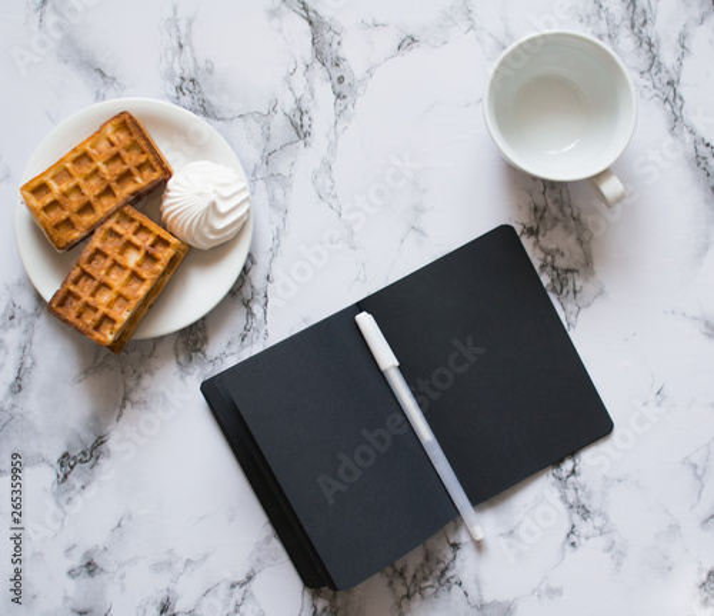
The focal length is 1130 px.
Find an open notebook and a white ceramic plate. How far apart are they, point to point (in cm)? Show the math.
Open notebook: pixel (364, 432), depth: about 66.0 cm
White ceramic plate: pixel (177, 150), depth: about 67.0 cm
Difference across the image: about 19.9 cm
Depth difference = 67.0 - 66.0 = 1.0 cm
Distance = sqrt(difference across the image^2 + depth difference^2) = sqrt(19.9^2 + 1.0^2) = 19.9 cm
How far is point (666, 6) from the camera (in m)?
0.69
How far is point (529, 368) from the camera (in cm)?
67.6
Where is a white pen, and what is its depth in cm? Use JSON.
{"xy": [417, 420], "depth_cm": 66.5}
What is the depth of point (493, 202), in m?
0.69
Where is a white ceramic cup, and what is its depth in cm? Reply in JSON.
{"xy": [561, 109], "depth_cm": 67.2}
